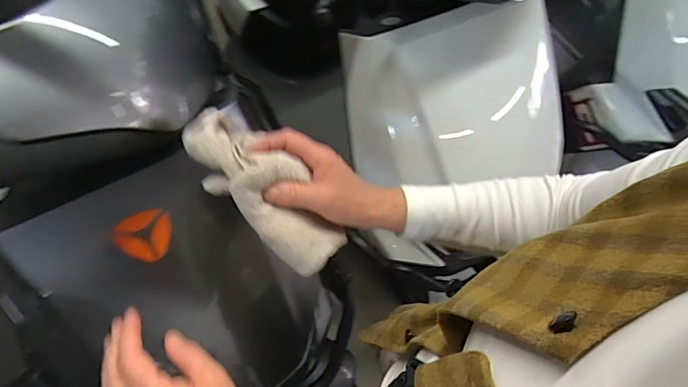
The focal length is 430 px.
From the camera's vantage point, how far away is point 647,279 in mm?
221

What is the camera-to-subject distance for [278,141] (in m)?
0.426

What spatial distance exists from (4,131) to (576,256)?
16.35 inches

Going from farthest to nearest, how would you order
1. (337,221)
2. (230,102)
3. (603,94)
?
(603,94) → (230,102) → (337,221)

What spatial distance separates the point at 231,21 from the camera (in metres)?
1.222

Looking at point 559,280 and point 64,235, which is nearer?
point 559,280

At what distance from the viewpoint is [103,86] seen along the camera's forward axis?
0.406 m

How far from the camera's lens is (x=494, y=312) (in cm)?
27.1

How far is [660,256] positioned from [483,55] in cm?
49.9

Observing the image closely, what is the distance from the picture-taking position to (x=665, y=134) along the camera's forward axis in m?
1.018

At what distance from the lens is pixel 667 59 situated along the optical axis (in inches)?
36.30

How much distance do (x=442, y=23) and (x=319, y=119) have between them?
2.249 ft

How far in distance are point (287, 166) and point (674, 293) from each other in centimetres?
30.3

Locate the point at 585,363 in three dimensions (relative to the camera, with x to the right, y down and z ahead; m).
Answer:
(0.124, 0.087, 0.222)

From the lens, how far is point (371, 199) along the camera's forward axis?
43.2cm

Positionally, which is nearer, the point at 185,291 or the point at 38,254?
the point at 38,254

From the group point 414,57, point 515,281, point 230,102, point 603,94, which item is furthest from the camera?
point 603,94

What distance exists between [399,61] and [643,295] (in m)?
0.479

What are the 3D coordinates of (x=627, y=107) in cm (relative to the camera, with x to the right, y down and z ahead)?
(65.3, -19.8, 99.8)

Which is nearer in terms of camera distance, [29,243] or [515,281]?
[515,281]

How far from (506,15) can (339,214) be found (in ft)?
1.373

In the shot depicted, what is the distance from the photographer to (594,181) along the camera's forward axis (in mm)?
397

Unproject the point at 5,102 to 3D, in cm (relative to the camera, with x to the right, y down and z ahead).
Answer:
(-25.6, -6.9, 32.8)
